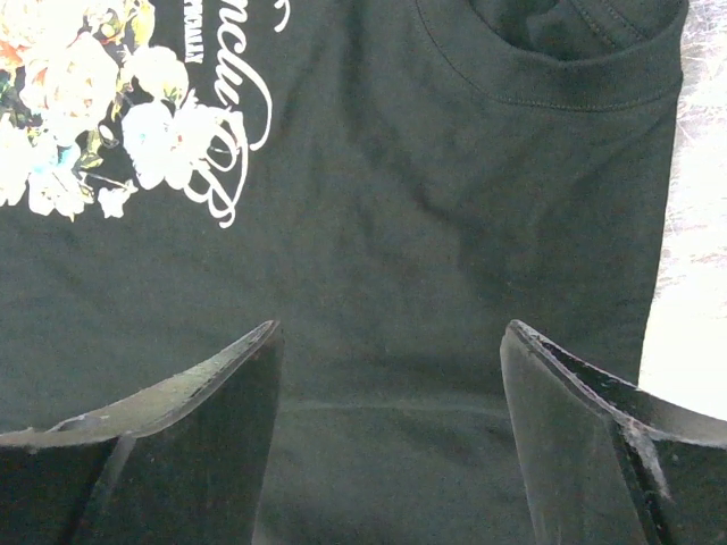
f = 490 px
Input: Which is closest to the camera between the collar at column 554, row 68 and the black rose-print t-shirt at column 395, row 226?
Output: The collar
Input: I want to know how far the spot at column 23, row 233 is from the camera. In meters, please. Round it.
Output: About 0.33 meters
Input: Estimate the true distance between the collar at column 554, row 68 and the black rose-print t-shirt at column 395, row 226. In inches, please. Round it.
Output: About 4 inches
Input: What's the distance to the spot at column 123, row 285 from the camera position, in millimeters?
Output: About 307 millimeters
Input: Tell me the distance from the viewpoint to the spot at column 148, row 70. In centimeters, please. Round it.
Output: About 30 centimeters
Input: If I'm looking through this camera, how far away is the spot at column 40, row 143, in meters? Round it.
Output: About 0.33 meters
